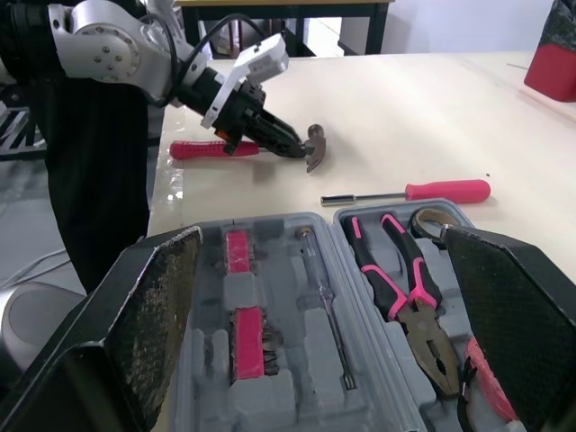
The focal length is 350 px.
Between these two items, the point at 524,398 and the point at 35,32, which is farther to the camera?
the point at 35,32

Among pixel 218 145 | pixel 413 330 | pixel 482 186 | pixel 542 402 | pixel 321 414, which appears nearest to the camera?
pixel 542 402

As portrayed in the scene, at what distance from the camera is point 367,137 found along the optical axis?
0.467m

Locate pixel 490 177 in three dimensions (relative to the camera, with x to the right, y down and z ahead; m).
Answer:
(0.234, -0.044, 0.408)

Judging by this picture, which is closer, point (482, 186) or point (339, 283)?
point (339, 283)

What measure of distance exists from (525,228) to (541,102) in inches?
15.03

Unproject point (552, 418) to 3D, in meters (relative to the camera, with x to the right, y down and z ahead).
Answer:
(0.046, 0.036, 0.061)

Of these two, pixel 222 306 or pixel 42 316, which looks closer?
pixel 222 306

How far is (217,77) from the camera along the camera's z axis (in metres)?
0.364

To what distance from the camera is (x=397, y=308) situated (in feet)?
0.785

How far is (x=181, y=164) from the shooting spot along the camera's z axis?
40.6 cm

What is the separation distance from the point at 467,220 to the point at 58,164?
816 millimetres

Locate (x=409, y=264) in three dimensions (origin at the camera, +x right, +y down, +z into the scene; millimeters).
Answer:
(92, 37, 271)

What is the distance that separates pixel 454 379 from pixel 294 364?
0.310ft

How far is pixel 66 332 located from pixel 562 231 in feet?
1.360

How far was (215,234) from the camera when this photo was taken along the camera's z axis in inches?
11.56

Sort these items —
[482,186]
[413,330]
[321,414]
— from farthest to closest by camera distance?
[482,186] > [413,330] > [321,414]

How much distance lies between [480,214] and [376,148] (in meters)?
0.150

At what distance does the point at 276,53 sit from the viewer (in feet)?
1.079

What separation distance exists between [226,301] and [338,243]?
0.101 m

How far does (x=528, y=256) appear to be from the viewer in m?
0.071

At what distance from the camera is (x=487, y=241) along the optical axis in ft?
0.261

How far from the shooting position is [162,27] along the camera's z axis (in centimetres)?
33.4
